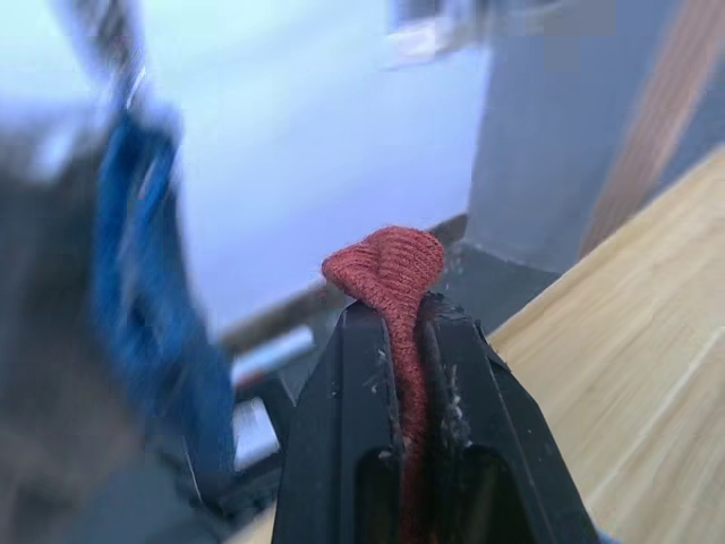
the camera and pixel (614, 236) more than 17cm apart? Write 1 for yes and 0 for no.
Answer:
1
